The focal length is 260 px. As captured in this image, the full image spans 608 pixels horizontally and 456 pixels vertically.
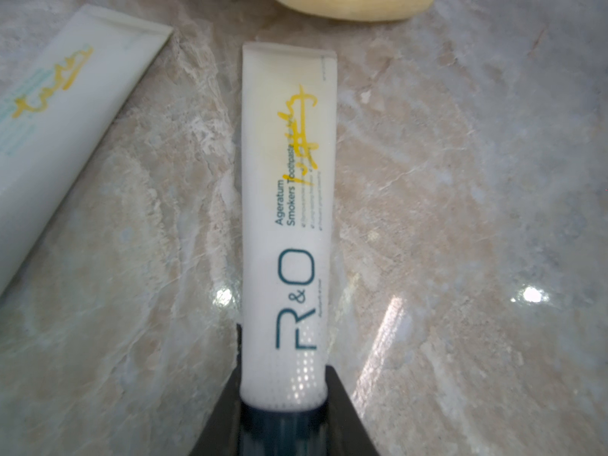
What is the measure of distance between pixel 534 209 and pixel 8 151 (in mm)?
224

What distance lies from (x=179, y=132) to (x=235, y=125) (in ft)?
0.085

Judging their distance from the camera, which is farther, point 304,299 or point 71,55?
point 71,55

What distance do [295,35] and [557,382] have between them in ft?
0.647

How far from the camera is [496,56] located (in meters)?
0.157

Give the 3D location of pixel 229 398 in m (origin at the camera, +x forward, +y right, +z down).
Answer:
(0.074, -0.022, 0.047)

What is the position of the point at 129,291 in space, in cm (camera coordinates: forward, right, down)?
(9.8, -7.1, 2.4)

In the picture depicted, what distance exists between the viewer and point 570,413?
11.5 centimetres

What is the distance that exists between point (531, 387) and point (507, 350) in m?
0.015

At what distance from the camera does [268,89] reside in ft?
0.375

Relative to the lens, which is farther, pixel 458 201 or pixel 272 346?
pixel 458 201

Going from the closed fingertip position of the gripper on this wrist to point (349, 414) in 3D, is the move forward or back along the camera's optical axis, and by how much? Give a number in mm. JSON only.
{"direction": "back", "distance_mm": 25}

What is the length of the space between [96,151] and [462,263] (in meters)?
0.174

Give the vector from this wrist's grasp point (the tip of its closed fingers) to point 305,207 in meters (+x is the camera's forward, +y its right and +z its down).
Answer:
(0.001, 0.007, -0.058)

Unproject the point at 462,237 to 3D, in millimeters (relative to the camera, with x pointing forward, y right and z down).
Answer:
(126, 74, 4)

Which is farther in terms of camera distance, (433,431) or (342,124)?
(342,124)

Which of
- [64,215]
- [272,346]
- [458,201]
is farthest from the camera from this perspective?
[458,201]

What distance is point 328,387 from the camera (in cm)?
8.1

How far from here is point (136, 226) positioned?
0.104 m

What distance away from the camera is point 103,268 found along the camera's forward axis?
3.88 inches

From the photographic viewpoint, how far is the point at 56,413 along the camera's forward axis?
0.279 feet

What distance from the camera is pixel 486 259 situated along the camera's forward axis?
126 millimetres

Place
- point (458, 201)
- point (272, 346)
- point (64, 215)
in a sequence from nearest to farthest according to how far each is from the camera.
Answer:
point (272, 346) → point (64, 215) → point (458, 201)

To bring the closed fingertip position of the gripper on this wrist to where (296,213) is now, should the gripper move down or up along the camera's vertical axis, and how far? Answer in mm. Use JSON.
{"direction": "up", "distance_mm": 55}

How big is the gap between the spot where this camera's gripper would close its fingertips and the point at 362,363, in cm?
3.2

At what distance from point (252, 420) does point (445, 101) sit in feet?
0.536

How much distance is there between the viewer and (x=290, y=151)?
104 mm
